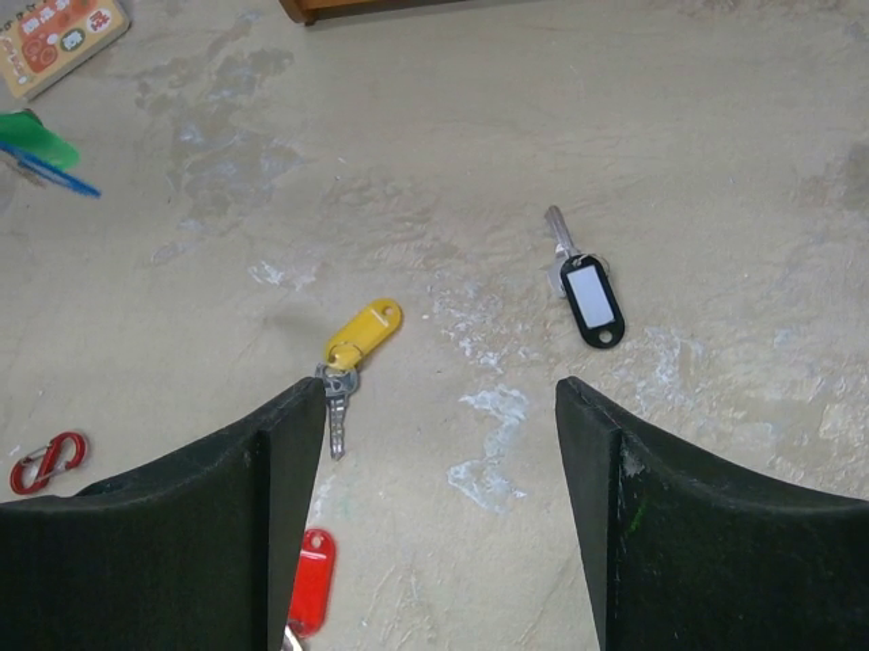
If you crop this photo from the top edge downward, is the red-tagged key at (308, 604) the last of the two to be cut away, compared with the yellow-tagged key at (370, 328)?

yes

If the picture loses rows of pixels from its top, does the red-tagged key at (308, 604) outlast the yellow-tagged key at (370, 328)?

yes

